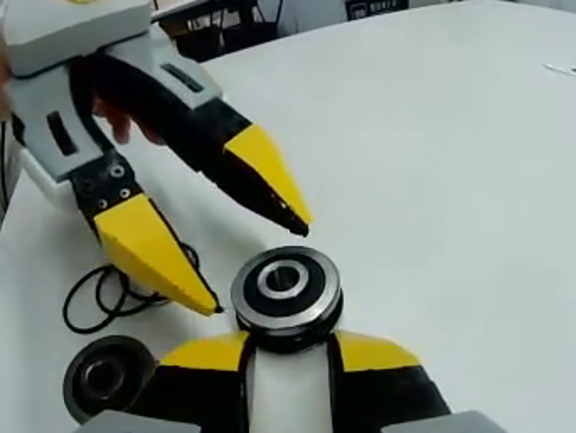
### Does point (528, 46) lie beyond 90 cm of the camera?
no

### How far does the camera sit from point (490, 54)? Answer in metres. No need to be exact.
approximately 0.37 m

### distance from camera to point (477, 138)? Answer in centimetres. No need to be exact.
approximately 22 cm

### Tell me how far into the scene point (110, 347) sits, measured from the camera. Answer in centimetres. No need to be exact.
approximately 12 cm

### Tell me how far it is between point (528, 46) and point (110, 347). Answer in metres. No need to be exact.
approximately 0.56 m

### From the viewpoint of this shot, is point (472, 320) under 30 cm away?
yes

